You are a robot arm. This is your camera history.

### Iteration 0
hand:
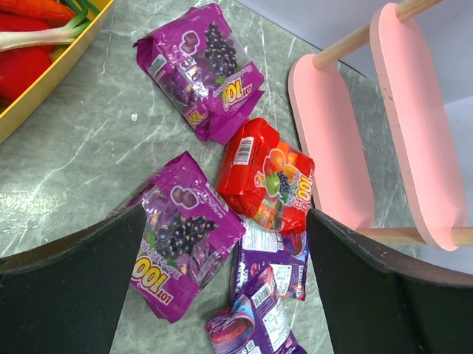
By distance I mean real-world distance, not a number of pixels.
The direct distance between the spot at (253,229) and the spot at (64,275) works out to 371 millimeters.
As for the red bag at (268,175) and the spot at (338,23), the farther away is the spot at (338,23).

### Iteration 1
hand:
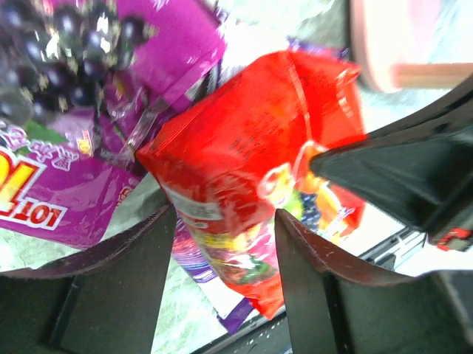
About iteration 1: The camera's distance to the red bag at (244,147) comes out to 147 millimeters.

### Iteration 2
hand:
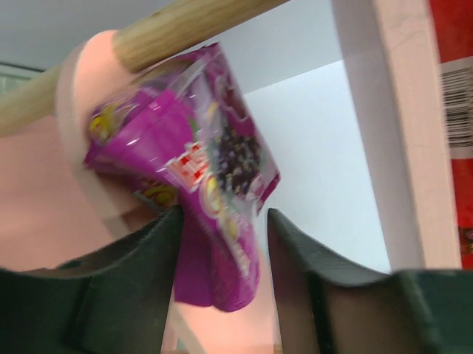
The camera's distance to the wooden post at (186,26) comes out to 186 millimeters.

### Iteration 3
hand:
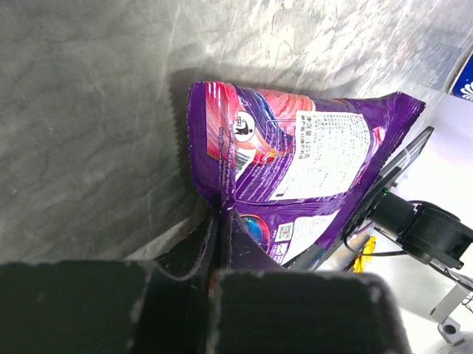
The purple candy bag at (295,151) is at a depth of 128 millimeters.
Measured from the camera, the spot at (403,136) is 182 millimeters away.
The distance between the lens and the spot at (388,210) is 500 millimeters.
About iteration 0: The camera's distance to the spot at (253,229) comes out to 441 millimeters.
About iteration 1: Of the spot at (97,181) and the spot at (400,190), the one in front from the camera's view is the spot at (97,181).
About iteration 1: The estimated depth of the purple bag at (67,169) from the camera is 140 millimeters.
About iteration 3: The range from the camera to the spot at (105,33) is 77 millimeters.
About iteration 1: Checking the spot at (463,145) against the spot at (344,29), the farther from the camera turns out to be the spot at (344,29).
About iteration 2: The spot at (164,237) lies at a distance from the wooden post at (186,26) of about 142 millimeters.
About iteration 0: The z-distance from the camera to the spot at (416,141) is 416 millimeters.
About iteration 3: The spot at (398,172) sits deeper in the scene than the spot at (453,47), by 171 millimeters.
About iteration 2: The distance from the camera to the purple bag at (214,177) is 160 millimeters.
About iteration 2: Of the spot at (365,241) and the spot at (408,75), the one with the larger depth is the spot at (365,241).
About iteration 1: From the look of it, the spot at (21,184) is 127 millimeters from the camera.
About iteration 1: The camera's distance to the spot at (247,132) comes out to 149 millimeters.
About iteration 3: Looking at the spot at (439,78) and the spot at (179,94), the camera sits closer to the spot at (179,94).
